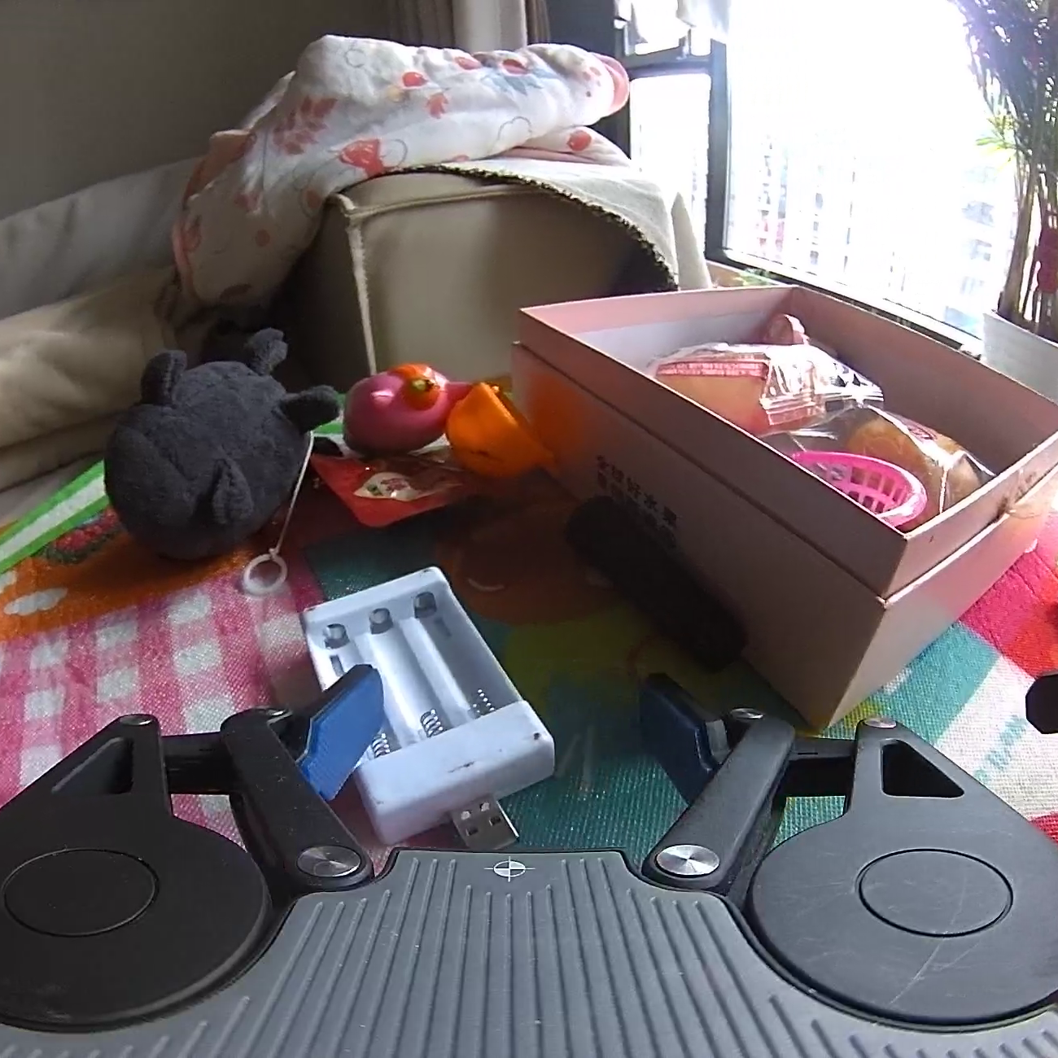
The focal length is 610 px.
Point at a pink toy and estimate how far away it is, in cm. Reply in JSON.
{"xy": [400, 408], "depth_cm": 23.5}
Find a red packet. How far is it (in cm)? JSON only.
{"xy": [391, 489], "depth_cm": 22.1}
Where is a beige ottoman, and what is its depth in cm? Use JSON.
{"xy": [473, 261], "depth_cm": 34.3}
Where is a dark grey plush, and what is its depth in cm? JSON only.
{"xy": [204, 481], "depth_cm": 19.2}
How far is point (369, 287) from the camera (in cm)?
32.9
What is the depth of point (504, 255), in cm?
34.9
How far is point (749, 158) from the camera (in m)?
2.10
